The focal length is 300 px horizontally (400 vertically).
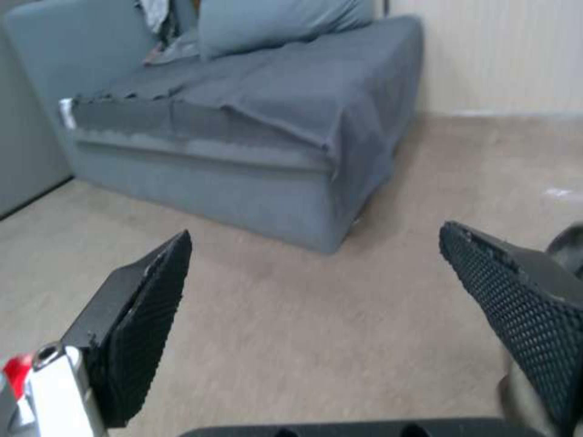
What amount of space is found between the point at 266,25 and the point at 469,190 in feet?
2.50

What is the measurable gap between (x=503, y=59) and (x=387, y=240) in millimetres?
719

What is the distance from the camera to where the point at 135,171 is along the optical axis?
107.5 centimetres

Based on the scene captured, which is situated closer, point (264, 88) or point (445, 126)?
point (264, 88)

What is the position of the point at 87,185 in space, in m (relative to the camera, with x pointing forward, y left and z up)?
(1.318, 0.927, 0.123)

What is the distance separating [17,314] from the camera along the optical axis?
29.36 inches

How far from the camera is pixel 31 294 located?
799mm

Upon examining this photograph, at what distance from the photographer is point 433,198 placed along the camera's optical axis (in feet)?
2.67

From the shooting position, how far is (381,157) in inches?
23.69

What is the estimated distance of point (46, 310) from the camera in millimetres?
733

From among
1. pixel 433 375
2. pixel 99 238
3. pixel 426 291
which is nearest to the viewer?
pixel 433 375

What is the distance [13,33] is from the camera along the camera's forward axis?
1134 millimetres

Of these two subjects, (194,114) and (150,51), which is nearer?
(194,114)

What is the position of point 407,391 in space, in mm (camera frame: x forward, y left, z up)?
(472, -182, -204)

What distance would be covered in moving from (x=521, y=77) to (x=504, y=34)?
0.12m

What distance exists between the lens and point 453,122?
112.3 centimetres

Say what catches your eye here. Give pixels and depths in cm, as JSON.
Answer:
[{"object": "low grey-blue sofa", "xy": [255, 139], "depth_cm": 63.6}]

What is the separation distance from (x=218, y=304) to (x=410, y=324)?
40.0 centimetres
